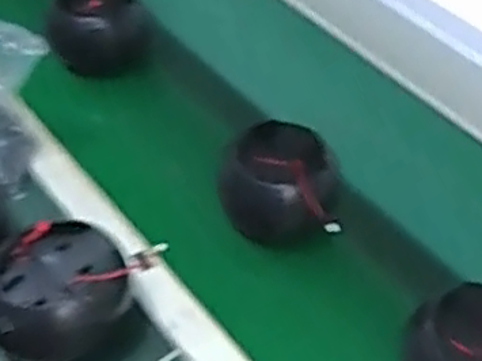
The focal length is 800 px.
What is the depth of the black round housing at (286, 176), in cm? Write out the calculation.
Endpoints: (279, 120), (279, 249)
Real size ≈ 14.0 cm
Size in pixels = 249 - 120 = 129 px
Distance from the camera = focal length × real size / size in pixels = 800 × 14.0 / 129 = 86.8 cm
